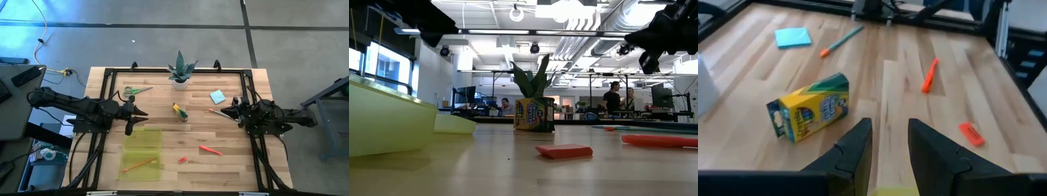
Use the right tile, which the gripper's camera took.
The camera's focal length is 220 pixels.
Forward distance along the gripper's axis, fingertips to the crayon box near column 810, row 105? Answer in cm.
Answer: 18.4 cm
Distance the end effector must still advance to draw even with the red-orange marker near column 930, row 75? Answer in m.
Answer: 0.376 m
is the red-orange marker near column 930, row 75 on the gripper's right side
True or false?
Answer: True
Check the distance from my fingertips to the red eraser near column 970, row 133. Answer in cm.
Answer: 32.1 cm
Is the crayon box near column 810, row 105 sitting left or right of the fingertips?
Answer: Left
